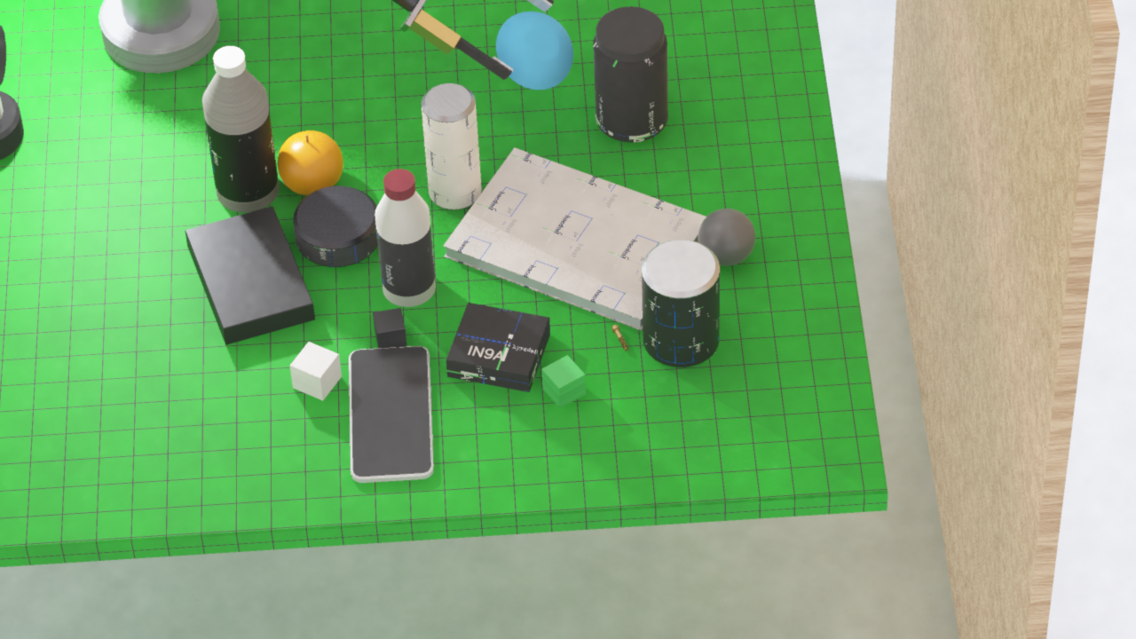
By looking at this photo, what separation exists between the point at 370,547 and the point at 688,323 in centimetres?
89.2

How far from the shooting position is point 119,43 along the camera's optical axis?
3714 millimetres

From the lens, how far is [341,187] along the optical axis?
356.7 cm

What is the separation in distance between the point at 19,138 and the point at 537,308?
58.0 centimetres

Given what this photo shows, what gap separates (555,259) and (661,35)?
25.0 centimetres

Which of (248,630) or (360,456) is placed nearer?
(360,456)

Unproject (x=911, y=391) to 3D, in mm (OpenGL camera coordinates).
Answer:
(412, -87, -4303)

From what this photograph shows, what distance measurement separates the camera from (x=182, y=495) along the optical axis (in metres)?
3.361

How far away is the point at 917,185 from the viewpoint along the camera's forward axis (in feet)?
13.755

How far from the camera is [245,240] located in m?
3.537

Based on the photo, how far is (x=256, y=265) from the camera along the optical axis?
138.37 inches

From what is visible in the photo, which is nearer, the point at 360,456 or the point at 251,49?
the point at 360,456

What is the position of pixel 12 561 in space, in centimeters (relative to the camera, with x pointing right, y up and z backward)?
(-51.8, -22.6, -334.1)

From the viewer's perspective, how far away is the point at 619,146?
11.947 feet

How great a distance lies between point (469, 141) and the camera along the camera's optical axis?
11.556ft

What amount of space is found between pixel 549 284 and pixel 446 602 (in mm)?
725

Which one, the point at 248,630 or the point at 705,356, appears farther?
the point at 248,630
